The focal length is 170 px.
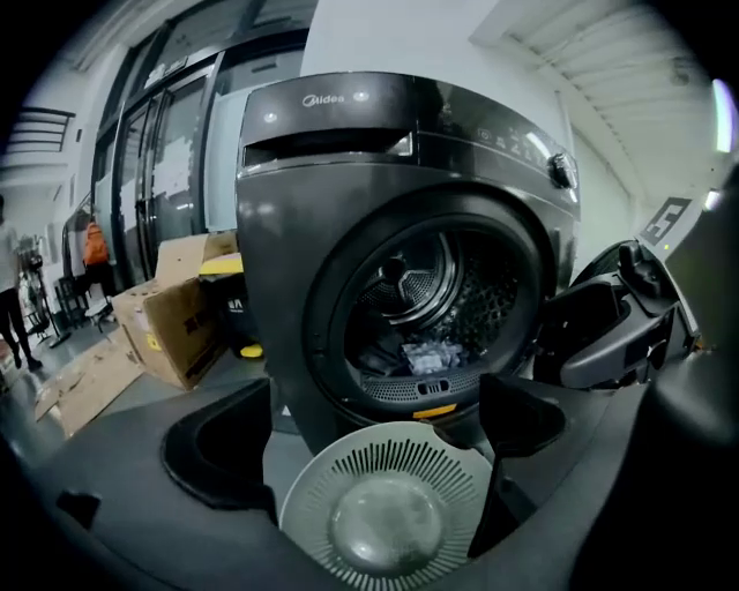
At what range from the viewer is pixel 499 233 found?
19.8cm

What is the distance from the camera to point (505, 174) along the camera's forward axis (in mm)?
159

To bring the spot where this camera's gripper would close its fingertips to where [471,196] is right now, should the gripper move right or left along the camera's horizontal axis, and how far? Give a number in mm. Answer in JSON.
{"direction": "right", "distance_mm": 105}

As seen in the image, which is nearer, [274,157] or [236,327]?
[274,157]

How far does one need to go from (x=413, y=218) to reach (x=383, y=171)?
59mm

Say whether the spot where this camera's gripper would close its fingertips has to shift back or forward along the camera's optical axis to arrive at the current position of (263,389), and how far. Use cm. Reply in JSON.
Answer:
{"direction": "back", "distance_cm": 2.4}

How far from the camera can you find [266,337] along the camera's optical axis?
214 millimetres

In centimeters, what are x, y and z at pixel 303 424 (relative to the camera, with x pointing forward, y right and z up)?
(28.6, -14.1, -26.1)

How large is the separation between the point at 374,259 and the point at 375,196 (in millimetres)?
69

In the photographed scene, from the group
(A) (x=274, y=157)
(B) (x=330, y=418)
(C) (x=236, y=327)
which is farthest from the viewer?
(C) (x=236, y=327)

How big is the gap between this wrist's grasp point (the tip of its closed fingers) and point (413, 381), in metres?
0.283

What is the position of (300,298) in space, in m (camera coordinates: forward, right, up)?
(0.197, -0.086, -0.005)

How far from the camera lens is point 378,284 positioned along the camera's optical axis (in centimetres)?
69.8

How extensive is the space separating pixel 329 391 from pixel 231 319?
2.563 ft

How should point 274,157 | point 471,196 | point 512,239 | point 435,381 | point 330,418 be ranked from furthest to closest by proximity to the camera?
point 435,381 → point 330,418 → point 512,239 → point 471,196 → point 274,157

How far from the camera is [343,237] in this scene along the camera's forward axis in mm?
177

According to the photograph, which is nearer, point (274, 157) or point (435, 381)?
point (274, 157)

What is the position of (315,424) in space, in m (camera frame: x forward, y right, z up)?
(0.286, -0.114, -0.256)

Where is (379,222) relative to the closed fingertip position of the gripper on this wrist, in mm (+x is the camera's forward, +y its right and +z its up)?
(66, -2, 130)

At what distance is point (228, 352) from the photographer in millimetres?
827

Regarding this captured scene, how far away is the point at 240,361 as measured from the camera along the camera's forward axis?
77.9cm

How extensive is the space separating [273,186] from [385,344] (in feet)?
1.443

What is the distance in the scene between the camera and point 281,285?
0.191 metres

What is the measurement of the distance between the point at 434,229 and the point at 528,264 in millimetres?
194

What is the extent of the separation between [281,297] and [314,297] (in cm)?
4.1

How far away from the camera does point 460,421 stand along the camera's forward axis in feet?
1.071

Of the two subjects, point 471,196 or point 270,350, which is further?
point 270,350
